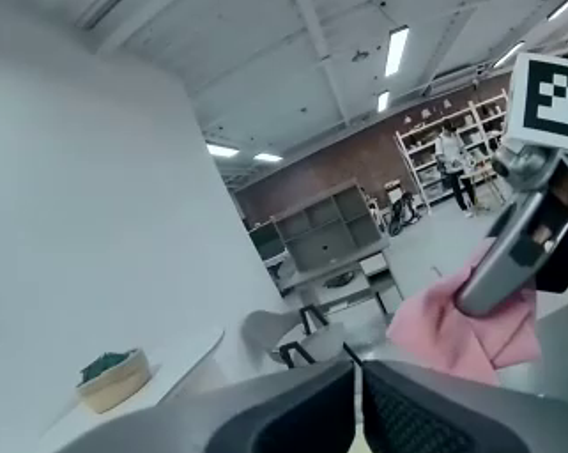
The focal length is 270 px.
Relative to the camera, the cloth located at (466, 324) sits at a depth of 0.16 m.
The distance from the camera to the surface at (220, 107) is 3.33 m.
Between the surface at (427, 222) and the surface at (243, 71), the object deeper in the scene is the surface at (427, 222).
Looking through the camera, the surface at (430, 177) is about 4.12 m away.
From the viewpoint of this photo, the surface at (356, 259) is 2.17 m away.
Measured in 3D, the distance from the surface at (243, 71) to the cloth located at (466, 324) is 3.20 m.
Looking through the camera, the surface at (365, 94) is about 4.13 m away.
